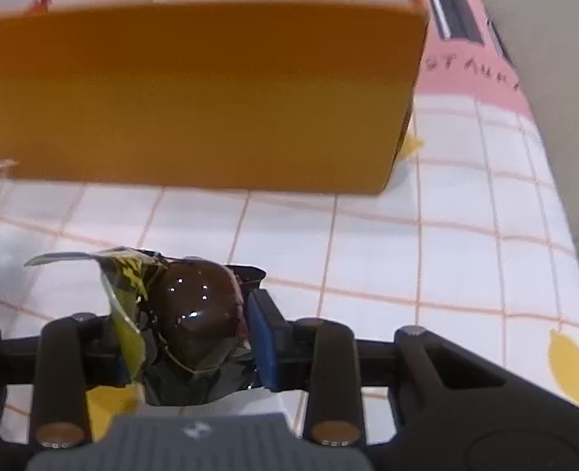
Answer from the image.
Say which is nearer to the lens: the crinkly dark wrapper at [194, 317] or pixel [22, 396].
In this photo, of the crinkly dark wrapper at [194, 317] and pixel [22, 396], the one closer to the camera is the crinkly dark wrapper at [194, 317].
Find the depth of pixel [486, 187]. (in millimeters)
Looking through the camera, pixel [486, 187] is about 269 millimetres away.
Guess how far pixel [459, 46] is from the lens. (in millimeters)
Pixel [459, 46] appears at a camera distance of 356 millimetres.
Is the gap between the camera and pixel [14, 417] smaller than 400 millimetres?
Yes
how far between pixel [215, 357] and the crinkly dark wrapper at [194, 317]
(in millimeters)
Taking depth into account, pixel [215, 357] and the crinkly dark wrapper at [194, 317] are 14 millimetres apart.
